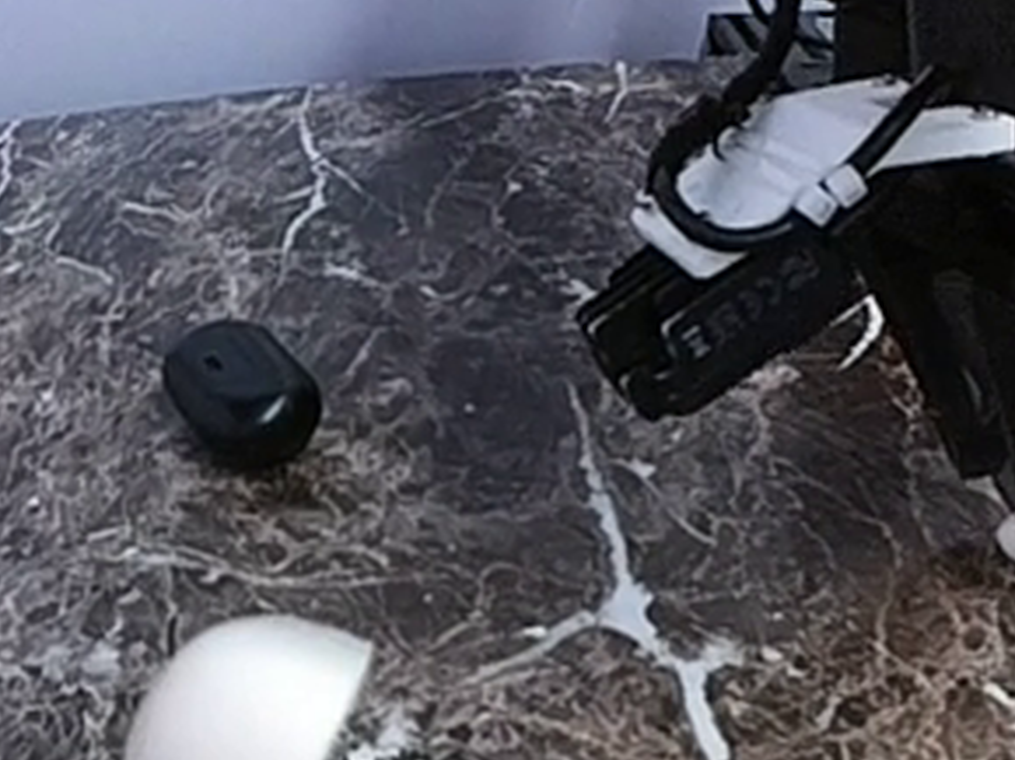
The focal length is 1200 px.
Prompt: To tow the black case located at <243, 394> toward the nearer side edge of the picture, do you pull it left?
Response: yes

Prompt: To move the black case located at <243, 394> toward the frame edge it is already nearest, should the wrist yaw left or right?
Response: right

